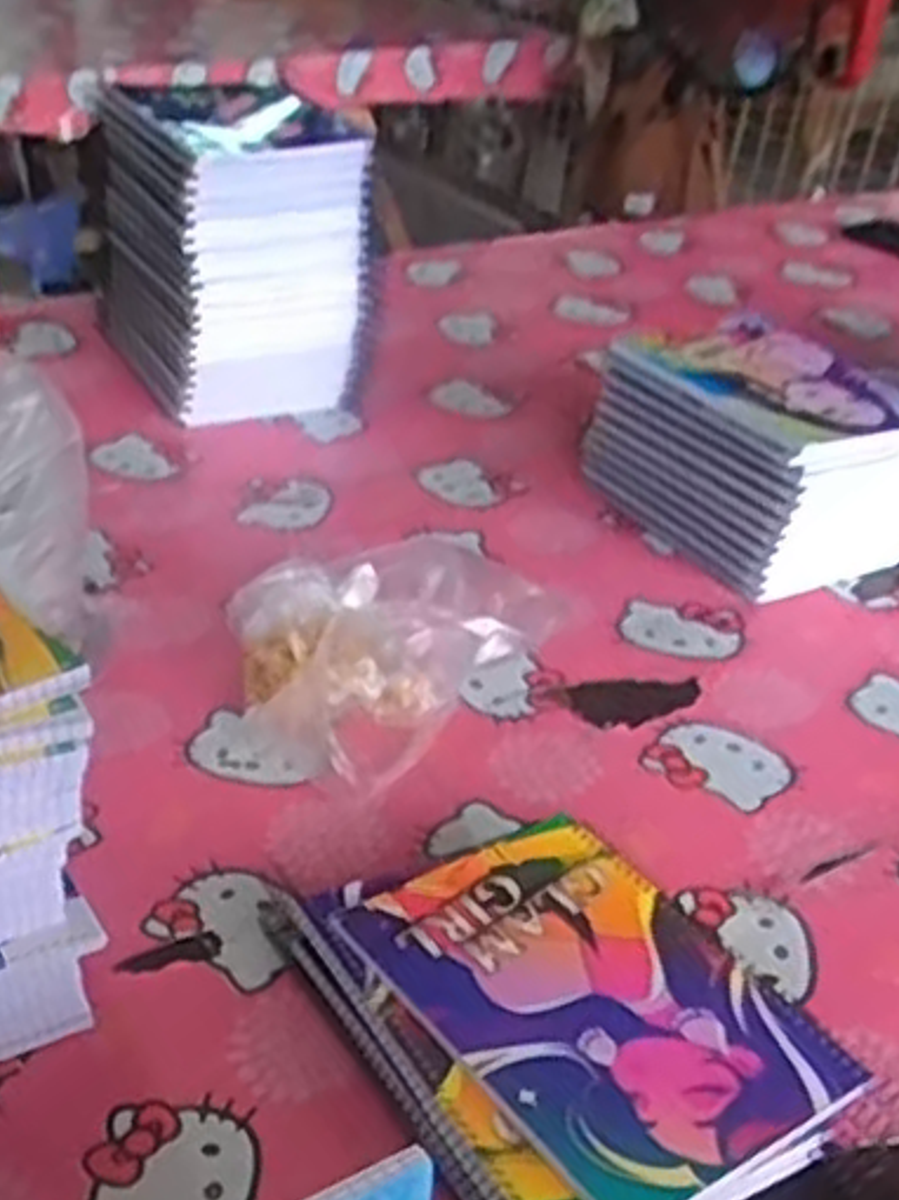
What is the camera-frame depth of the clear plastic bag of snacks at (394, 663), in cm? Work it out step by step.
Opposite edges: (229, 619), (557, 619)
Physical size parallel to the image plane ≈ 19.8 cm
Apparent size = 557 - 229 = 328 px
Focal length ≈ 1360 px
Depth = focal length * physical size / apparent size = 1360 * 19.8 / 328 = 82.1 cm
